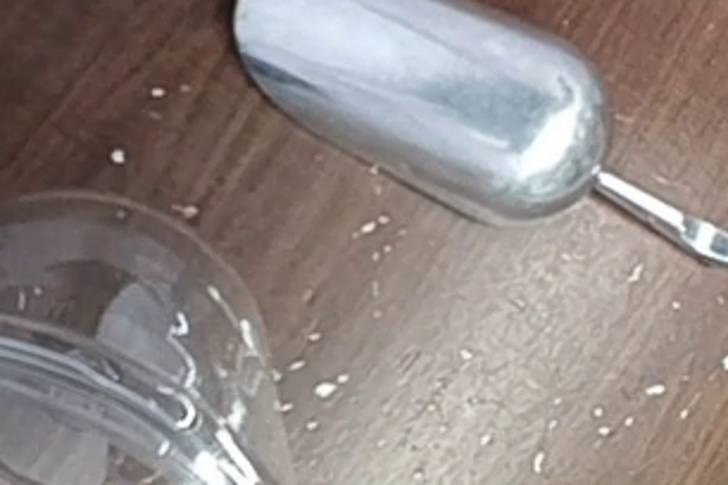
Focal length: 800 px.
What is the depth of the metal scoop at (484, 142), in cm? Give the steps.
Real size ≈ 5.5 cm
Opposite edges: (455, 207), (536, 29)
Apparent size = √((536 − 455)² + (207 − 29)²) = 196 px
Depth = focal length × real size / apparent size = 800 × 5.5 / 196 = 22.4 cm
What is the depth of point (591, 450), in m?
0.238
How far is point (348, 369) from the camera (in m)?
0.231
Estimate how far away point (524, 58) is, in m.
0.211
